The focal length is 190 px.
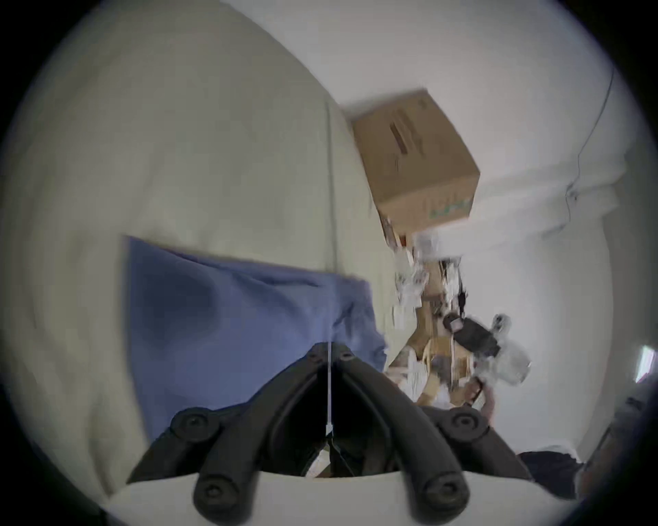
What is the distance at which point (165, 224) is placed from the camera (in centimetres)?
12.4

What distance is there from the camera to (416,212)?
0.91m

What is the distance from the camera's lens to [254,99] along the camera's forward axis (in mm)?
250

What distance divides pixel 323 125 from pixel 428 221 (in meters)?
0.79

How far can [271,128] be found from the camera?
28.1 cm

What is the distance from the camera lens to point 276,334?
20.3 cm

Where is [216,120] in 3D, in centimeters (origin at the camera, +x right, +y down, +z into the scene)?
(-14.6, -18.6, 17.9)

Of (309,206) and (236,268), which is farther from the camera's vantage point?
(309,206)

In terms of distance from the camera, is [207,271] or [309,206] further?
[309,206]

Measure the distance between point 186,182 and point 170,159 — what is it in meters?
0.03

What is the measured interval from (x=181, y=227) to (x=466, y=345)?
1.434 ft

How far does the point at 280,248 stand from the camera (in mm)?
247

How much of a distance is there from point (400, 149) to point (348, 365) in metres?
0.98

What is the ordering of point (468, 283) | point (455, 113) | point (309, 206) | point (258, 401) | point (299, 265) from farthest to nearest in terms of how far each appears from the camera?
1. point (468, 283)
2. point (455, 113)
3. point (309, 206)
4. point (299, 265)
5. point (258, 401)

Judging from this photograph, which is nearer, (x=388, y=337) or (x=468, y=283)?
(x=388, y=337)

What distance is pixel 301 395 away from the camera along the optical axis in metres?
0.06

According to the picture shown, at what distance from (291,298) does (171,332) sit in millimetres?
142

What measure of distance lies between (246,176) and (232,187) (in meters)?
0.03

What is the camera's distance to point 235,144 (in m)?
0.20

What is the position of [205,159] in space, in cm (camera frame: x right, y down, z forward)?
(-13.5, -11.5, 16.6)

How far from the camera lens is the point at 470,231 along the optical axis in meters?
2.29

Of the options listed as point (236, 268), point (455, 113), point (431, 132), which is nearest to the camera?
point (236, 268)

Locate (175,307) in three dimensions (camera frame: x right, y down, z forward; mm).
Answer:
(-118, 33, 117)
